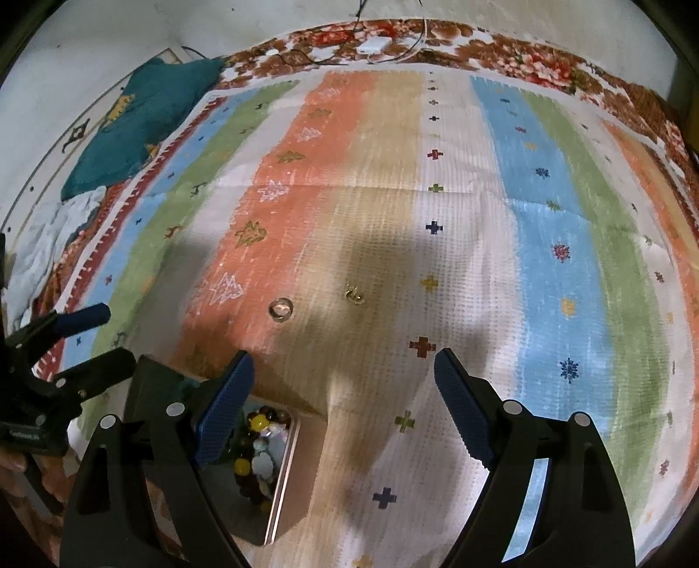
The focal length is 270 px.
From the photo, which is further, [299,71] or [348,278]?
[299,71]

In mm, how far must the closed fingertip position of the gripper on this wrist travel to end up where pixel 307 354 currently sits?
87

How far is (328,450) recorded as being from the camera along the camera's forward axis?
0.17 m

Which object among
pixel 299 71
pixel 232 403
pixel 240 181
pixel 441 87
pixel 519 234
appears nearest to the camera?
pixel 232 403

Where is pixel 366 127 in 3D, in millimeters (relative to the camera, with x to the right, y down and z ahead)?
(27, -232, 344)

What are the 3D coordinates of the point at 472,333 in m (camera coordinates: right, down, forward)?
(0.097, 0.037, 0.191)

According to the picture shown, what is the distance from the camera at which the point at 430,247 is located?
23.3cm

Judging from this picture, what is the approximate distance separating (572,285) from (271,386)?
0.29 metres

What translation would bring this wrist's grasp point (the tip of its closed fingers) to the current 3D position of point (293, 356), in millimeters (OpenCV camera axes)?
(-45, 20, 79)

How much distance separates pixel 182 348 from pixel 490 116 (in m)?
0.53

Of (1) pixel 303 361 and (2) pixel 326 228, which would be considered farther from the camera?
(2) pixel 326 228

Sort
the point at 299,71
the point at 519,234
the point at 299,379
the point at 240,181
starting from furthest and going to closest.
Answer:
the point at 299,71, the point at 240,181, the point at 519,234, the point at 299,379

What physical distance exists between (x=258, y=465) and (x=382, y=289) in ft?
0.57

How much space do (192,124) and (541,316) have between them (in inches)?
30.99

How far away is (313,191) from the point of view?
0.29m

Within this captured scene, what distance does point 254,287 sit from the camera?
0.25 m

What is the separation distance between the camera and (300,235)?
0.872ft

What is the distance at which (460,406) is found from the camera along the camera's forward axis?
89 mm

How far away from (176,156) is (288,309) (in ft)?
1.56

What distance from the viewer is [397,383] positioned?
183 mm

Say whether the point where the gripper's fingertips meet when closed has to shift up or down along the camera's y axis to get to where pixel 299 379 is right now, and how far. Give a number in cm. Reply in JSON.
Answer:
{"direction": "down", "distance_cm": 3.6}

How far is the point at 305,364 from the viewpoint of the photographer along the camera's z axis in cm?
20.4

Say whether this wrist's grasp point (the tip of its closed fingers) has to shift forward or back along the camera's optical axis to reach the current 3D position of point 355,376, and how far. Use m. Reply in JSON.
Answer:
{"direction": "forward", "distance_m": 0.063}

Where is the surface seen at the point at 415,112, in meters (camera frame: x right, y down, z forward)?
(0.105, -0.274, 0.349)

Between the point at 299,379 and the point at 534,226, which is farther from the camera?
the point at 534,226

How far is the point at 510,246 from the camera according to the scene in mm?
216

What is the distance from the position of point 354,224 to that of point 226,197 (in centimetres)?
18.8
